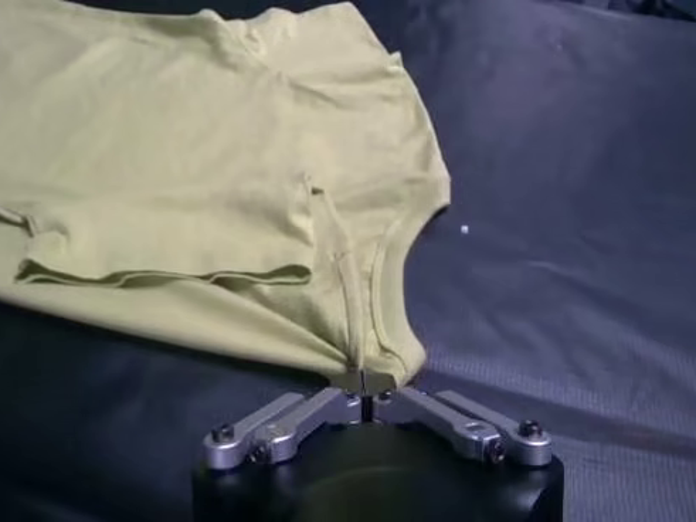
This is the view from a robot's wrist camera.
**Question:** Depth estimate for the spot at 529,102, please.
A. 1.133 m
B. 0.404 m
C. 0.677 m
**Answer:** B.

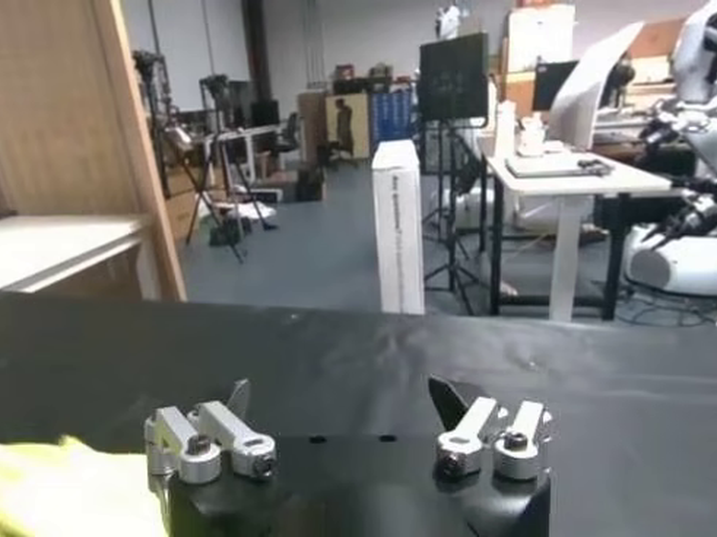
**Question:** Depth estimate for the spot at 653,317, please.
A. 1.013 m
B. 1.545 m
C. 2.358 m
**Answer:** C.

